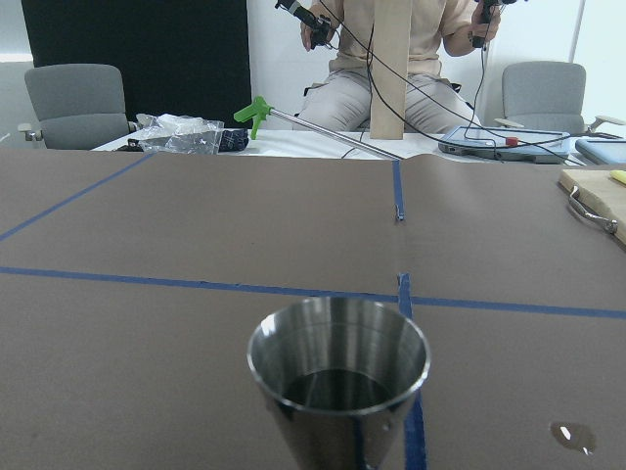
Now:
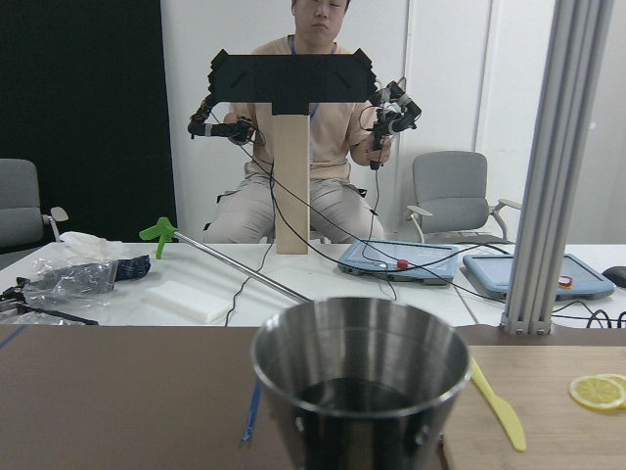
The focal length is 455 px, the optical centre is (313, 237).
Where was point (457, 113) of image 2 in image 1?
[556, 18]
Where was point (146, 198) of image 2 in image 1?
[224, 108]
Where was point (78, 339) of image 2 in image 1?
[207, 162]
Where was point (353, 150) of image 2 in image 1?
[447, 40]
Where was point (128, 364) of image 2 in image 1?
[262, 177]
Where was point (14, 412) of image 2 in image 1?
[165, 198]
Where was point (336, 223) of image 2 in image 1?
[430, 116]
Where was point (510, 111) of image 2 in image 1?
[617, 16]
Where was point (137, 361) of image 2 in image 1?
[269, 175]
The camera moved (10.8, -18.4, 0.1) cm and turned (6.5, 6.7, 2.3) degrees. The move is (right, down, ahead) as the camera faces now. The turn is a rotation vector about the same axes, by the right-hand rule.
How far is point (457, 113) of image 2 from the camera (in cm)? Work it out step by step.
Same point in image 1: (556, 18)
Lens distortion: small
Corrected for the turn = (556, 18) rotated by (-6.5, -6.7, -2.3) degrees = (475, 80)
Parallax in y = 80 − 113 = -33 px
Pixels from centre = 80 − 237 = -157 px
Depth = (focal length × move down − pixels from centre × move ahead) / parallax = (455 × (-18.4) − (-157) × 0.1) / (-33) = (-8372 − (-15.7)) / (-33) = -8356.3 / (-33) = 253.2 cm
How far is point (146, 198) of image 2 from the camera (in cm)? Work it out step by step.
Same point in image 1: (224, 108)
Lens distortion: small
Corrected for the turn = (224, 108) rotated by (-6.5, -6.7, -2.3) degrees = (166, 164)
Parallax in y = 164 − 198 = -34 px
Pixels from centre = 164 − 237 = -73 px
Depth = (focal length × move down − pixels from centre × move ahead) / parallax = (455 × (-18.4) − (-73) × 0.1) / (-34) = (-8372 − (-7.3)) / (-34) = -8364.7 / (-34) = 246.0 cm
